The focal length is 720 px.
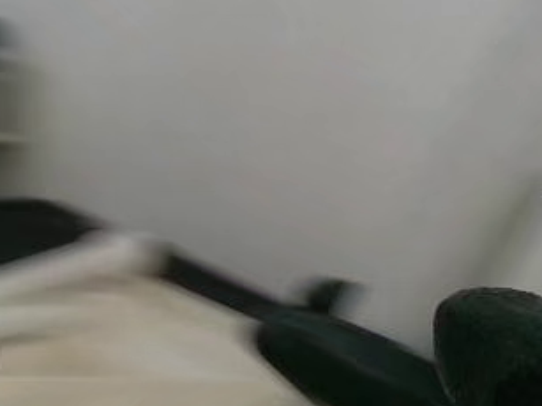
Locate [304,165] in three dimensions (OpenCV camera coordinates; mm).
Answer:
(38, -44, 886)

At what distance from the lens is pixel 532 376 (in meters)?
0.081

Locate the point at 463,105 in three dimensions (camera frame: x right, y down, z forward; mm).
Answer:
(201, -102, 807)

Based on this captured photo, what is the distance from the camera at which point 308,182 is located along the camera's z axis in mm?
883

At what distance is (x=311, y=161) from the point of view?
0.881m

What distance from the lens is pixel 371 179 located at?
0.843m

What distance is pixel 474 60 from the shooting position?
806mm

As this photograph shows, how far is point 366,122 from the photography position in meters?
0.847

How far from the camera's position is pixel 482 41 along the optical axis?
80.5cm

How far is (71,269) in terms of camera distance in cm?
68.1

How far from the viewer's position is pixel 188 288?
2.693 ft

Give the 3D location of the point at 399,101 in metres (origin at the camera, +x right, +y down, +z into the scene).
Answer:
(0.139, -0.110, 0.830)

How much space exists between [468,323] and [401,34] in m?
0.768
